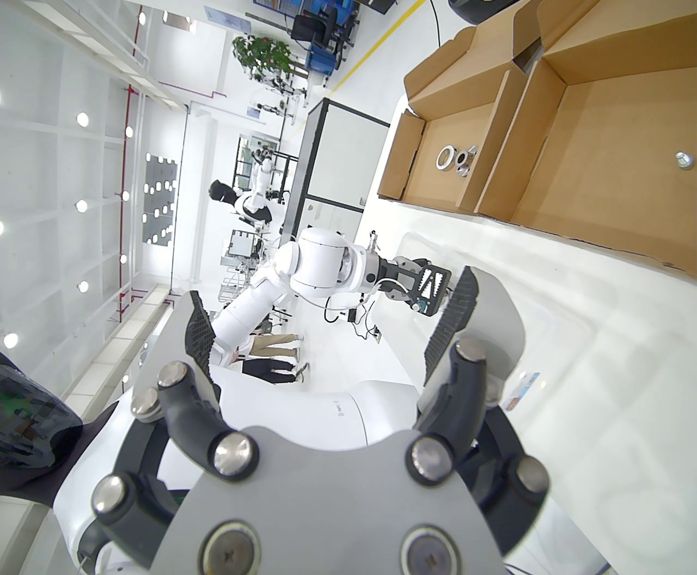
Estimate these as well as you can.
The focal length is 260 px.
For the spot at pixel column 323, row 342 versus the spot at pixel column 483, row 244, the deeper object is the spot at pixel column 323, row 342.
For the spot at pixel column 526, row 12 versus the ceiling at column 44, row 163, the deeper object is the ceiling at column 44, row 163.
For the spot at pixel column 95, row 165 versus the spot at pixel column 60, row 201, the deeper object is the spot at pixel column 95, row 165.
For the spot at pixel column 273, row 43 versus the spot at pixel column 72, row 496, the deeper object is the spot at pixel column 273, row 43.
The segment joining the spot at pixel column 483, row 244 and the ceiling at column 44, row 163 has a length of 5.30 metres.
